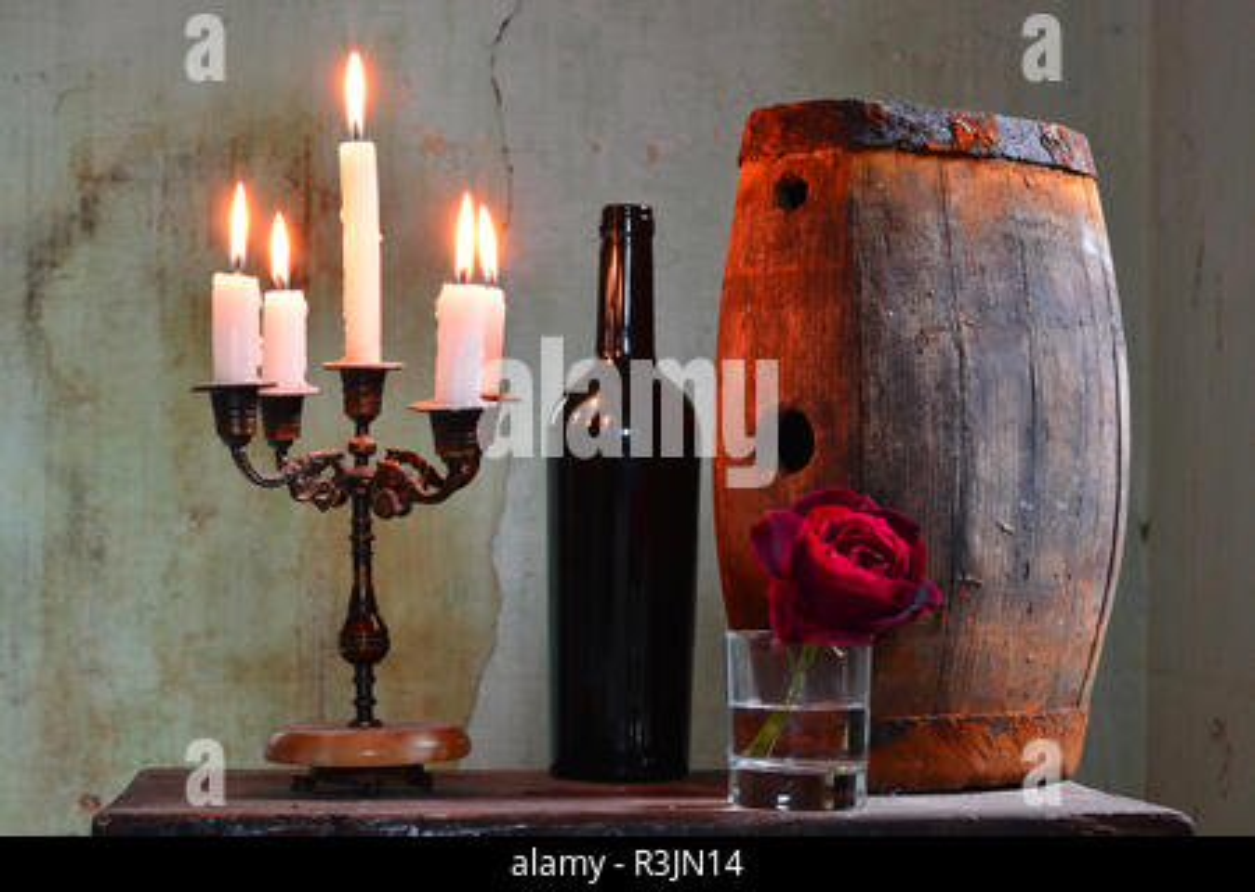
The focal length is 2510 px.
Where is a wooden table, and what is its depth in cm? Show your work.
Location: (595, 812)
Opposite edges: (101, 812), (1189, 820)
Span in pixels = sqrt((1189 - 101)^2 + (820 - 812)^2) = 1088 px
Physical span: about 53.5 cm
Depth = focal length * physical span / span in pixels = 2510 * 53.5 / 1088 = 123.4 cm
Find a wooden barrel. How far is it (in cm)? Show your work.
Location: (944, 408)
Opposite edges: (882, 107), (1016, 781)
Span in pixels = sqrt((1016 - 882)^2 + (781 - 107)^2) = 687 px
Physical span: about 35.4 cm
Depth = focal length * physical span / span in pixels = 2510 * 35.4 / 687 = 129.3 cm
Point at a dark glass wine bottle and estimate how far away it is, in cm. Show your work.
Location: (623, 539)
Opposite edges: (617, 779), (628, 204)
Span in pixels = sqrt((628 - 617)^2 + (779 - 204)^2) = 575 px
Physical span: about 30.8 cm
Depth = focal length * physical span / span in pixels = 2510 * 30.8 / 575 = 134.4 cm
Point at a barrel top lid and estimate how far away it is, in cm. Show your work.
Location: (913, 132)
Opposite edges: (746, 124), (1089, 143)
Span in pixels = sqrt((1089 - 746)^2 + (143 - 124)^2) = 344 px
Physical span: about 17.8 cm
Depth = focal length * physical span / span in pixels = 2510 * 17.8 / 344 = 129.9 cm
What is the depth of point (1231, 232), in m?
1.50
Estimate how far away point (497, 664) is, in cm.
155.7
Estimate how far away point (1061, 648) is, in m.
1.30
